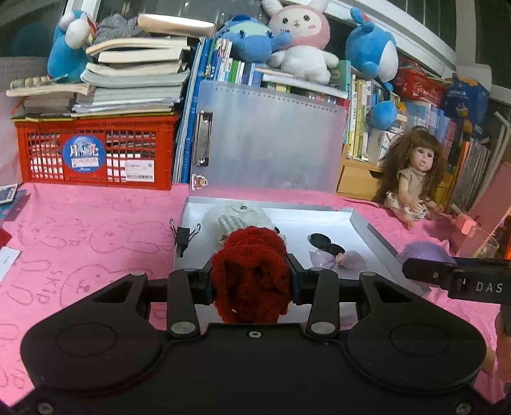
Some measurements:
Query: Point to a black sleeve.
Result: not in the image
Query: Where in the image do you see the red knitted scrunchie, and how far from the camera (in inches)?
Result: [250, 271], 4.4 inches
